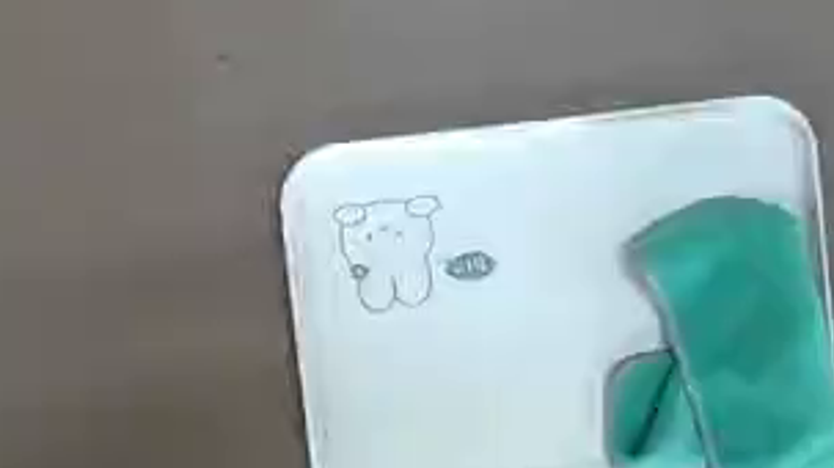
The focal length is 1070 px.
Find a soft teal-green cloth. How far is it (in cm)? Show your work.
Position in the image: (744, 392)
Endpoints: (611, 396), (826, 329)
Apparent size = sqrt((826 - 611)^2 + (396 - 329)^2) = 225 px
Physical size ≈ 12.3 cm
Depth = focal length * physical size / apparent size = 1070 * 12.3 / 225 = 58.5 cm
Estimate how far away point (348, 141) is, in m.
0.607
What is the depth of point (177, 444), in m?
0.609
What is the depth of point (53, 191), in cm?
60.2
